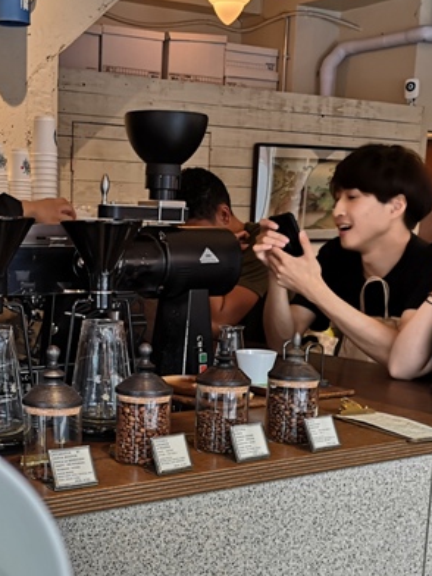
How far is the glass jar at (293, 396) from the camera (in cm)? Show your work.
Edges: (296, 334), (290, 445)
True size ≈ 16.9 cm
Size in the image = √((296 − 290)² + (445 − 334)²) = 111 px
Focal length ≈ 920 px
Depth = focal length × true size / size in the image = 920 × 16.9 / 111 = 140.1 cm
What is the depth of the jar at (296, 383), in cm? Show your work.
Edges: (298, 334), (288, 444)
True size ≈ 16.8 cm
Size in the image = √((298 − 288)² + (444 − 334)²) = 110 px
Depth = focal length × true size / size in the image = 920 × 16.8 / 110 = 140.5 cm
